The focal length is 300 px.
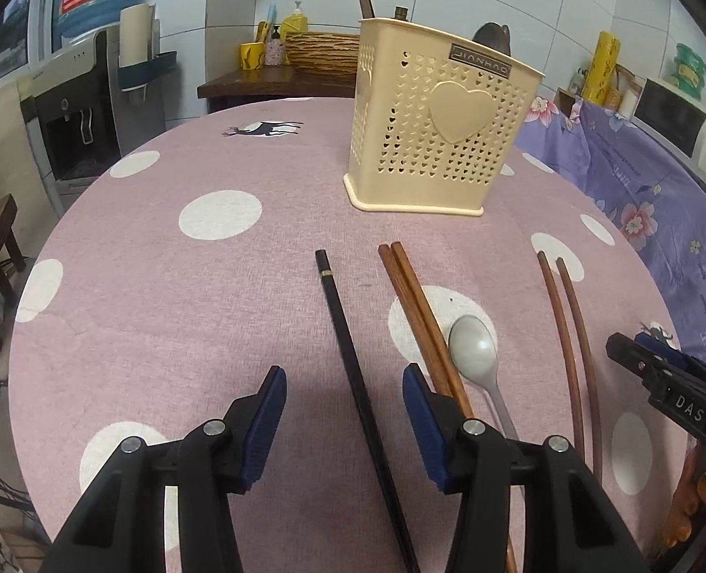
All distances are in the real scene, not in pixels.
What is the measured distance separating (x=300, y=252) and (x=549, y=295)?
20.2 centimetres

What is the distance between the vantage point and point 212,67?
2.067 feet

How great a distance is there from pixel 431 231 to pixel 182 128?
1.291ft

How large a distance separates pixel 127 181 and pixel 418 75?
30.6 cm

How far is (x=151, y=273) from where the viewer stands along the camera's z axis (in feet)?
0.552

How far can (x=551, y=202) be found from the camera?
341 mm

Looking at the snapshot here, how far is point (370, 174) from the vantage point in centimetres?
21.7

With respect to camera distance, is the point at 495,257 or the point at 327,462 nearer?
the point at 327,462

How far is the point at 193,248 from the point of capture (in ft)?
0.618

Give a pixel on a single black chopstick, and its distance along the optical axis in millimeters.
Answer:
(340,320), 165 millimeters

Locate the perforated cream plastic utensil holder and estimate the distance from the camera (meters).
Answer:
[436, 140], 0.199 meters

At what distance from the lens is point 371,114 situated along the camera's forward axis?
0.181 metres

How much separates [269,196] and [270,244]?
6.4 centimetres

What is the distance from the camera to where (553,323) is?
0.188 meters

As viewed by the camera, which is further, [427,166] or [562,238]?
[562,238]

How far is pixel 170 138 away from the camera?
1.056 feet

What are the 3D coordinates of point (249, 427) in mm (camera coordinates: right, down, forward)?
(-29, 39, 72)

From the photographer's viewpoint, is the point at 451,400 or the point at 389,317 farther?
the point at 389,317

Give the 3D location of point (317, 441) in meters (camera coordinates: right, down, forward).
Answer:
(-0.016, 0.070, 0.121)
